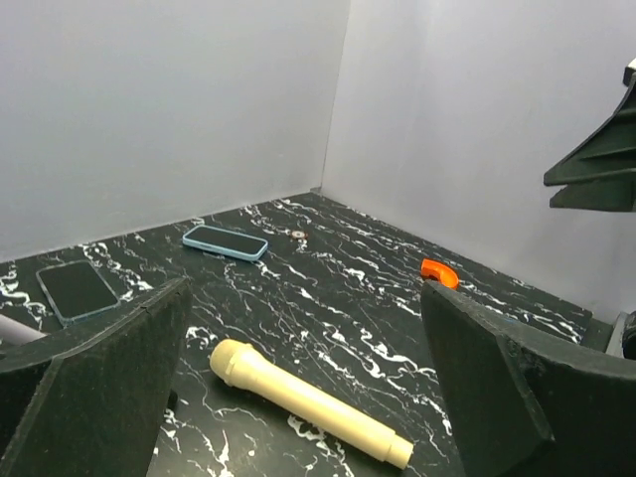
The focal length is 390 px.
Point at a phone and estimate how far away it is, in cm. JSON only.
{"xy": [204, 238], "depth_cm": 73.8}
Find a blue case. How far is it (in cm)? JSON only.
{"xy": [250, 257], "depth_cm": 70.2}
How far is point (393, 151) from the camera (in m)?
0.937
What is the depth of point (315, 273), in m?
0.694
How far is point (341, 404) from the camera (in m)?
0.403
